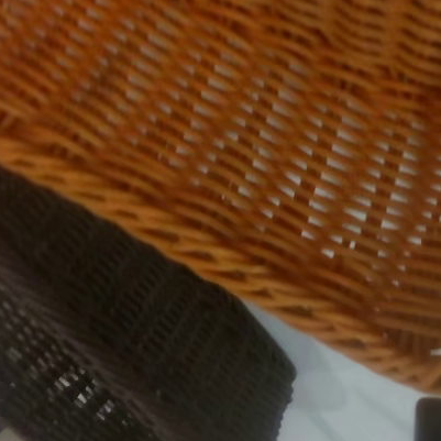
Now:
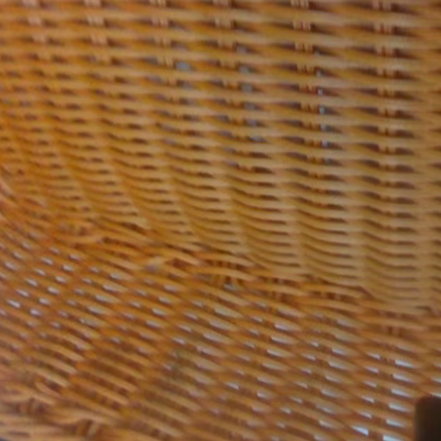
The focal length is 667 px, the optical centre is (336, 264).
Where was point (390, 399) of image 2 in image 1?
[329, 155]
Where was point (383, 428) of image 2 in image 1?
[316, 181]
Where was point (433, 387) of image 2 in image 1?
[375, 151]
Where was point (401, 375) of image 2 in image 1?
[345, 133]
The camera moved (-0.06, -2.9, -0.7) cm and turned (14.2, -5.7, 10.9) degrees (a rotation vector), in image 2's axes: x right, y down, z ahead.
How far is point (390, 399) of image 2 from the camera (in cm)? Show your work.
In image 1: (329, 155)
Lens distortion: small
Without the rotation = (329, 155) rotated by (-14.2, 5.7, -10.9) degrees = (391, 317)
Disparity in y = 317 - 399 = -82 px
Pixels from centre = 317 - 264 = 53 px
Depth = (focal length · move down - pixels from centre · move ahead) / disparity = (667 · (-2.9) - 53 · (-0.7)) / (-82) = (-1934.3 - (-37.1)) / (-82) = -1897.2 / (-82) = 23.1 cm
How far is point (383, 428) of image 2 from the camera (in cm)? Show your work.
In image 1: (316, 181)
Lens distortion: small
Without the rotation = (316, 181) rotated by (-14.2, 5.7, -10.9) degrees = (383, 345)
Disparity in y = 345 - 428 = -83 px
Pixels from centre = 345 - 264 = 81 px
Depth = (focal length · move down - pixels from centre · move ahead) / disparity = (667 · (-2.9) - 81 · (-0.7)) / (-83) = (-1934.3 - (-56.7)) / (-83) = -1877.6 / (-83) = 22.6 cm
